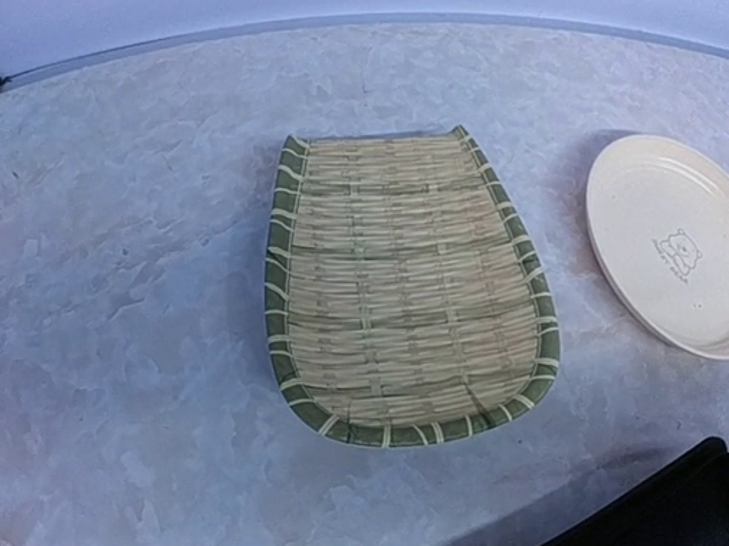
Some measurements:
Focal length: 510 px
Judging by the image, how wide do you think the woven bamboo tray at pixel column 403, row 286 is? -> Roughly 16.7 cm.
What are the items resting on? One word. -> Tabletop
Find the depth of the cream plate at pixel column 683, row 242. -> Roughly 36.6 cm.
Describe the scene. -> A shallow woven basket with a green rim sits in the middle of a pale, marbled surface. A cream plate is at the right edge, partly out of view. Part of a black object shows in the bottom right corner.
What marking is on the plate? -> The plate has a small line drawing of a bear with some lettering under it.
